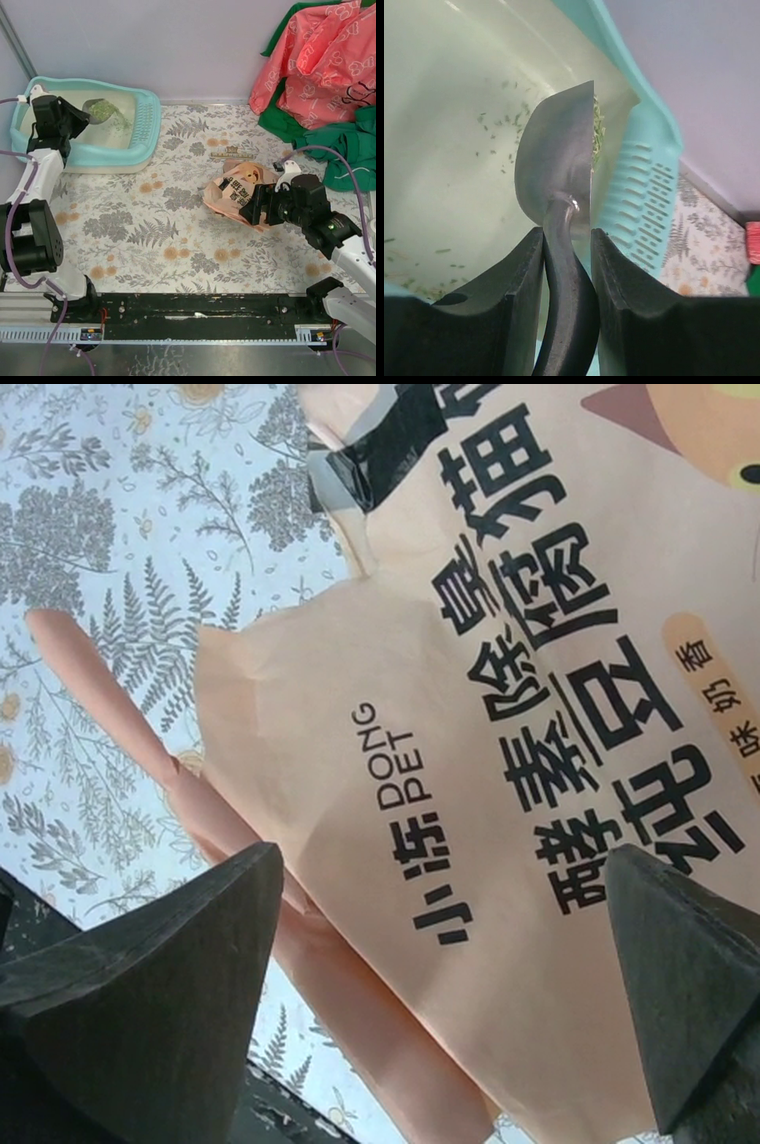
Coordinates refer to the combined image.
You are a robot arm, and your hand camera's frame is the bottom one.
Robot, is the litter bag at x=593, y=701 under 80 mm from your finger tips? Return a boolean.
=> True
